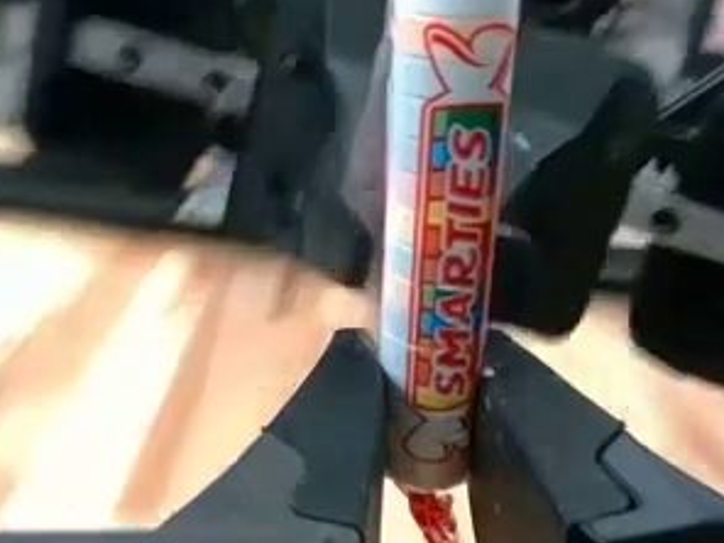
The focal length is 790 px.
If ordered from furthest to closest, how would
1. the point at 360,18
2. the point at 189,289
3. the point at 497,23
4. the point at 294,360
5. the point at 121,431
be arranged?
the point at 189,289 > the point at 294,360 > the point at 121,431 > the point at 360,18 > the point at 497,23

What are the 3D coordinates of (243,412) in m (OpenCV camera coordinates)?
(-0.063, 0.074, 0.421)

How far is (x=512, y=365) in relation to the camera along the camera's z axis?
93mm

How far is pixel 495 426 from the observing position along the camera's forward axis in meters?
0.08

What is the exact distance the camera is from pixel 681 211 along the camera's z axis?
0.17m

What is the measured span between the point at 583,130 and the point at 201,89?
82 millimetres

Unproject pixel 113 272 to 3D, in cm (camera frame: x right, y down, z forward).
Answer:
(-16.9, 0.1, 53.6)

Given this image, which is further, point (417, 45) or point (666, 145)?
point (666, 145)

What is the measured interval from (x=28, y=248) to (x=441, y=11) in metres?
0.53

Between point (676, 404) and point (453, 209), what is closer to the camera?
point (453, 209)

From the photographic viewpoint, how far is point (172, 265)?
1.819ft

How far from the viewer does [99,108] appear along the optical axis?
187 millimetres

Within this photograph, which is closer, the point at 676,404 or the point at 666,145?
the point at 666,145

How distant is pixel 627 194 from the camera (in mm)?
155

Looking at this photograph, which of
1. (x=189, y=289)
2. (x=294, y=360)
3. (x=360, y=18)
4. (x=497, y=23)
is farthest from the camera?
(x=189, y=289)

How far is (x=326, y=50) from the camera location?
0.473 ft

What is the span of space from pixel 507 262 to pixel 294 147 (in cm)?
4.7

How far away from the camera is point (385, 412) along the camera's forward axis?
93mm

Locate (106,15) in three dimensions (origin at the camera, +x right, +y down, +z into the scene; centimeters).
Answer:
(-5.9, -5.9, 17.7)

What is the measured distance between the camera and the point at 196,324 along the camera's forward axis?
49.3 centimetres

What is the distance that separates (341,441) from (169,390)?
371mm

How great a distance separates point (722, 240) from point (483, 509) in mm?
106

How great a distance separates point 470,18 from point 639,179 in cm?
10.4
